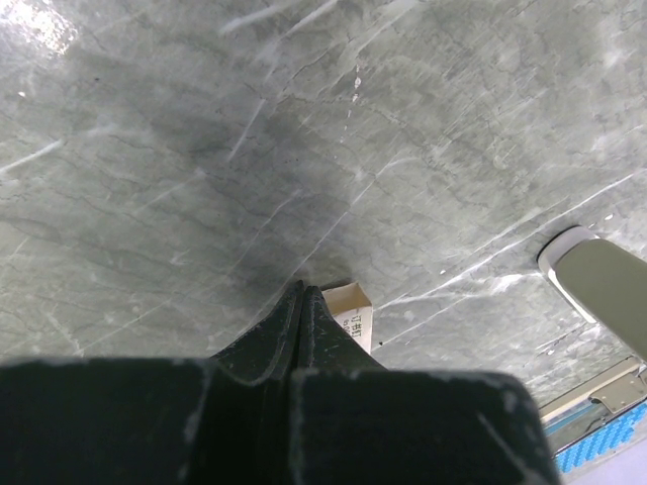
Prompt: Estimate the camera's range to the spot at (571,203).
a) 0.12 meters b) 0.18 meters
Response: b

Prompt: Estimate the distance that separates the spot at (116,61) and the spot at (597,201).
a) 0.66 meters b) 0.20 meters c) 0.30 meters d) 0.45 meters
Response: b

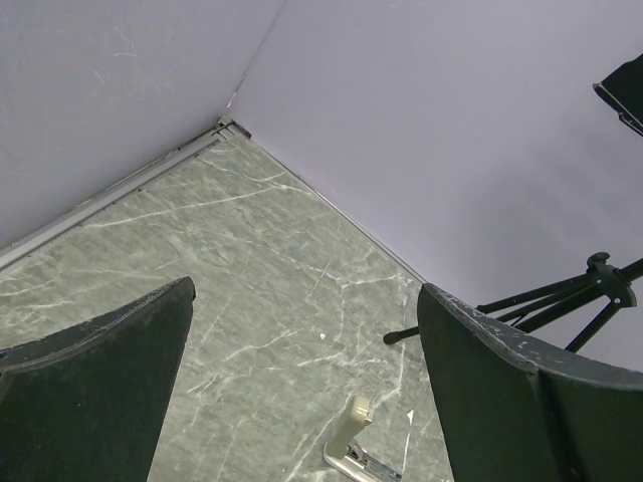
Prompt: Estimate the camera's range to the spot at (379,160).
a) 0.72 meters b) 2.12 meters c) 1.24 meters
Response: a

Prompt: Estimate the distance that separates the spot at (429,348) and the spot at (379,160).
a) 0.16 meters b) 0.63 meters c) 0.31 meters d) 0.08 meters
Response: b

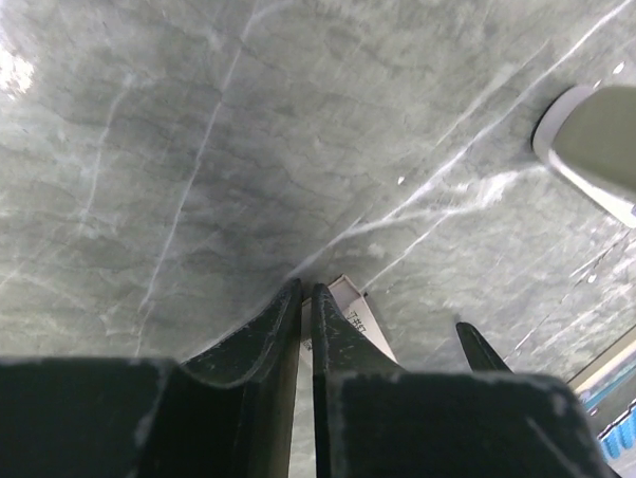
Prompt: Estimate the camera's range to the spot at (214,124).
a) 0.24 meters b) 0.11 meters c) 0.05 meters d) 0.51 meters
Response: b

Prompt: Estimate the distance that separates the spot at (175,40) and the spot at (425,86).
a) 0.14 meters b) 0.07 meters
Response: b

